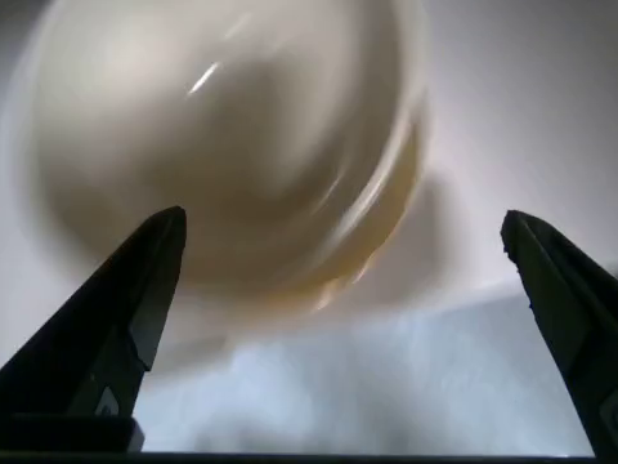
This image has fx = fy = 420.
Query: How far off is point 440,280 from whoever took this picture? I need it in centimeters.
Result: 46.8 centimeters
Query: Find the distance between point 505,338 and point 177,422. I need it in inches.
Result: 19.6 inches
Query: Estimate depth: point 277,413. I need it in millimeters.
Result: 615 millimeters
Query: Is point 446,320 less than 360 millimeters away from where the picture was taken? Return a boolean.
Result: false
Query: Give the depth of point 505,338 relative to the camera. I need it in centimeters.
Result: 54.7 centimeters
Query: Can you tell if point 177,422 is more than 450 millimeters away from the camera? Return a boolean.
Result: true
